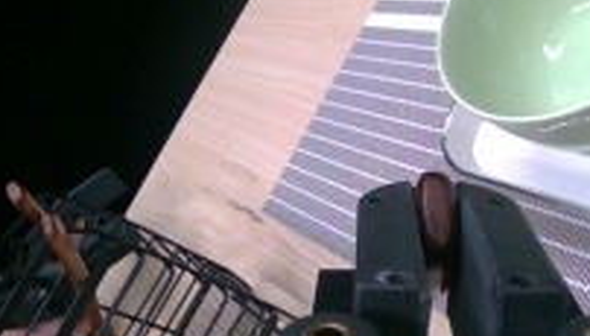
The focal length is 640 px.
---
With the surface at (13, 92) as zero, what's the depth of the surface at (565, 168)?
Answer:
-33.2 inches.
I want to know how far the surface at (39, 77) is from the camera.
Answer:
44.7 inches.
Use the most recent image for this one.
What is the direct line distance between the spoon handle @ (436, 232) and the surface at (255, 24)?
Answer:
20.6 inches.
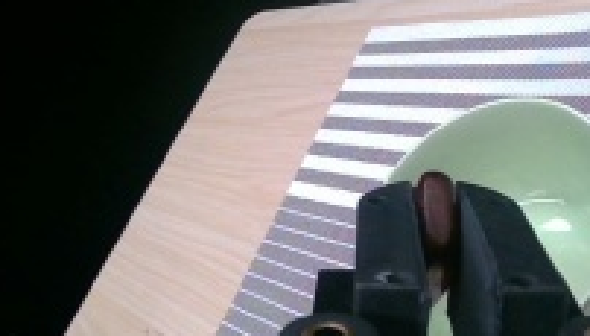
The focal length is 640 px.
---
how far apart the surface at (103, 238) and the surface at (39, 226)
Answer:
4.8 inches.
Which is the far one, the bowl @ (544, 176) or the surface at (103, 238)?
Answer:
The surface at (103, 238).
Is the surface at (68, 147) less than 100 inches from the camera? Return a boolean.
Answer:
True
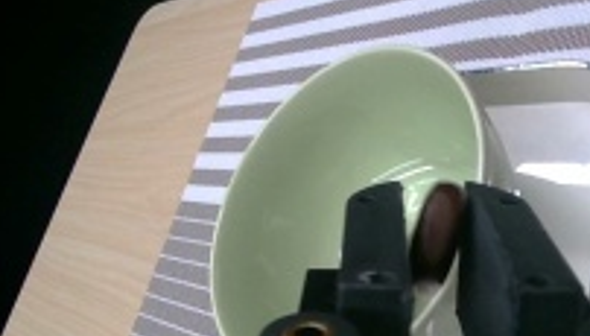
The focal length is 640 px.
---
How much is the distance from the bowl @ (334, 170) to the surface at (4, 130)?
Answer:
39.6 inches.
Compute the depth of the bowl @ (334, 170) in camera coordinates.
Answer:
10.6 inches.
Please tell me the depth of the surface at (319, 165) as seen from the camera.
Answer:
10.5 inches.
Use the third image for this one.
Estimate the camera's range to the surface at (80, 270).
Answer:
19.7 inches.
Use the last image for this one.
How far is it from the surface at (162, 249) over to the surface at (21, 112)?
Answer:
32.9 inches.
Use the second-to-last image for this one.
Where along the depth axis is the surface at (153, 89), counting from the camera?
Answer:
50.6 inches.
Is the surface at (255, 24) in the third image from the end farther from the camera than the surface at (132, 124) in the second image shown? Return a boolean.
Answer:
False
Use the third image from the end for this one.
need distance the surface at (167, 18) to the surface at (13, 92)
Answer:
11.6 inches.
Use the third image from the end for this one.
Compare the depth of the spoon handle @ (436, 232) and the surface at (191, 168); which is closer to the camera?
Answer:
The spoon handle @ (436, 232).
